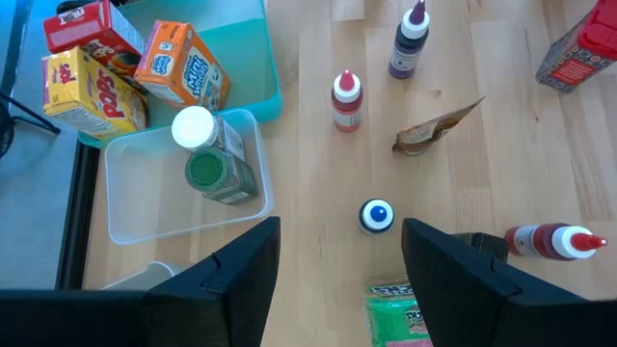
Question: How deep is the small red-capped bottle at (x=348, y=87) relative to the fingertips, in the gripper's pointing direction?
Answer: 23 centimeters

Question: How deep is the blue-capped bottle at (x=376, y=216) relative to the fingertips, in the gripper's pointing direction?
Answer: 16 centimeters

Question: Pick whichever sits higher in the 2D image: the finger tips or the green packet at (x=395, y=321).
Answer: The finger tips

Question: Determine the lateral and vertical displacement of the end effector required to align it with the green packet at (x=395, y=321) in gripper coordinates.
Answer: 6 centimeters right, then 13 centimeters down

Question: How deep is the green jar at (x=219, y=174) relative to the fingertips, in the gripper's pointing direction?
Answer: 19 centimeters

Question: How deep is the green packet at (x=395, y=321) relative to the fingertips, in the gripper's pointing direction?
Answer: 9 centimeters

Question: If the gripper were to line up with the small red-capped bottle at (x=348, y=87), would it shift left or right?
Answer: Right

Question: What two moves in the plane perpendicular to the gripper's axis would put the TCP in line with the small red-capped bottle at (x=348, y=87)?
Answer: 3 centimeters right, then 3 centimeters up

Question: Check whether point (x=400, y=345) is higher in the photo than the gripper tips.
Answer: No

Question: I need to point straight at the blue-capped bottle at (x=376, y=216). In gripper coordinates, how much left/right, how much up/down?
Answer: 5 centimeters right, then 8 centimeters down

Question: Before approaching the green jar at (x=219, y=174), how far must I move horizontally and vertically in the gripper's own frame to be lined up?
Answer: 10 centimeters left, then 5 centimeters down

